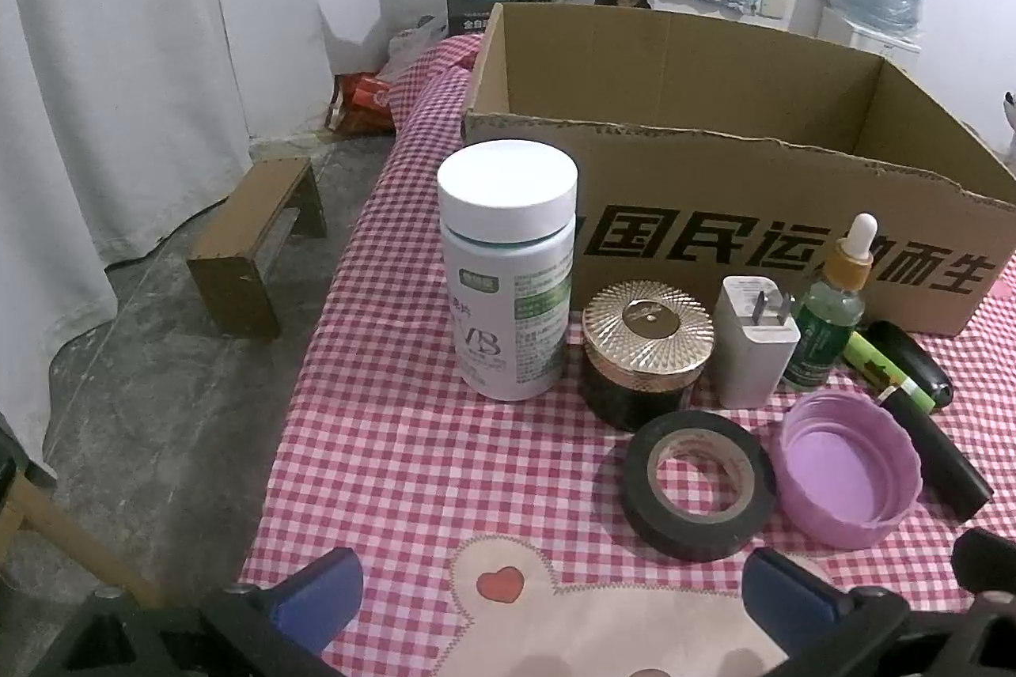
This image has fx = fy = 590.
the white bottle at (506, 194) → the small green tube at (862, 356) length (mm): 209
the white bottle at (506, 194) real width (mm): 48
d(the cardboard box at (729, 149), the pink checked cloth at (396, 467)) (mm): 198
